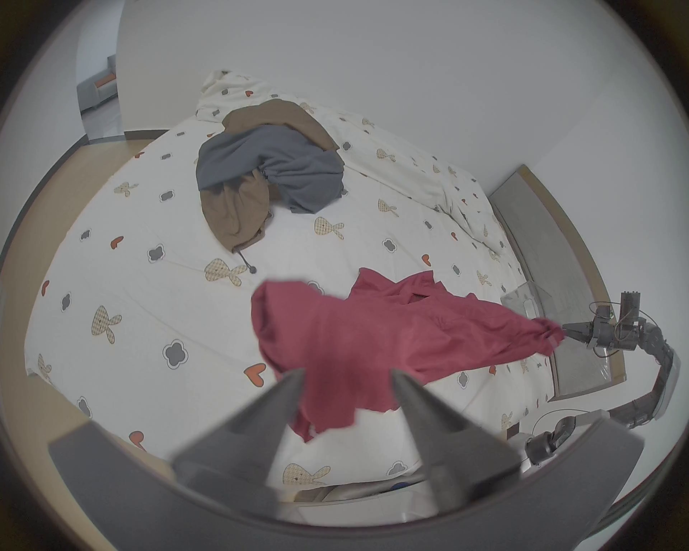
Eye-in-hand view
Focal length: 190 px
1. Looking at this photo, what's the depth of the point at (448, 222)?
72.2 centimeters
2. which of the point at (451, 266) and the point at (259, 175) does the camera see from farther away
the point at (451, 266)
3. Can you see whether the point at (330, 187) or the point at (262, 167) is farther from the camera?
the point at (330, 187)
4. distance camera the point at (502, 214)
107.7 centimeters
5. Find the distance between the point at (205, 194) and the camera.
34.4 centimeters
